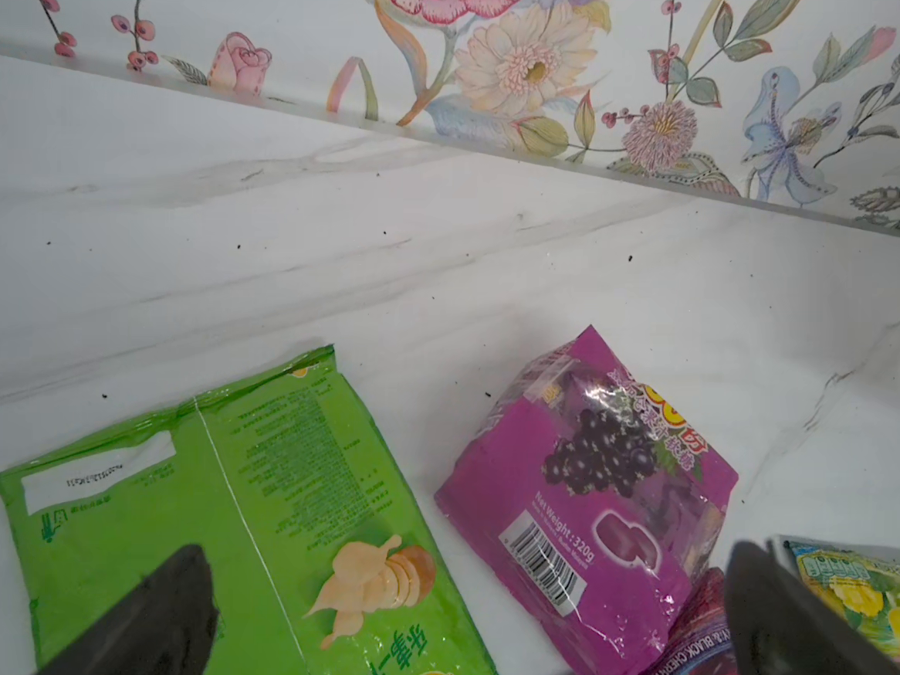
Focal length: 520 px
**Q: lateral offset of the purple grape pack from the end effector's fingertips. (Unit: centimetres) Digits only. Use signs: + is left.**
-6.4

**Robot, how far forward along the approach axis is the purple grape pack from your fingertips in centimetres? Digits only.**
14.3

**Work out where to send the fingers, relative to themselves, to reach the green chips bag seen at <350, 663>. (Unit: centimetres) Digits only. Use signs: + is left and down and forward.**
(5.6, 17.2, 7.9)

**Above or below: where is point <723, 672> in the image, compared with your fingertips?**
below

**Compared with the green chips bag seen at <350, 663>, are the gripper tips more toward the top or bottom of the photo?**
top

